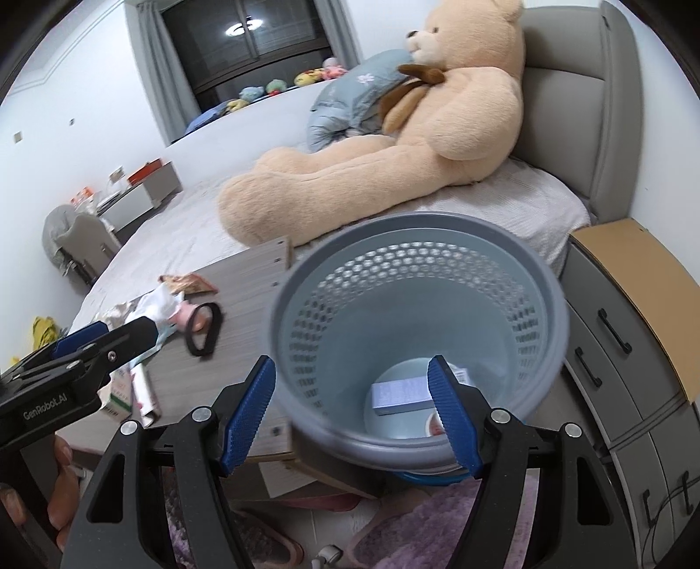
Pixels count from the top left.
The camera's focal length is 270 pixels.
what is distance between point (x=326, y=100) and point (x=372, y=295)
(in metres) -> 1.147m
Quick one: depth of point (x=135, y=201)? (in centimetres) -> That's 117.6cm.
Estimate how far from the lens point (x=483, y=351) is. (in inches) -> Roughly 12.5in from the viewpoint.
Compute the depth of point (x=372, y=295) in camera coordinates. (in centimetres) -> It's roughly 35.4cm from the lens.
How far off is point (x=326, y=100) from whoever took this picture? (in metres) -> 1.014m from the camera.
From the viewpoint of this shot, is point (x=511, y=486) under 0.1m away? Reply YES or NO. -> YES
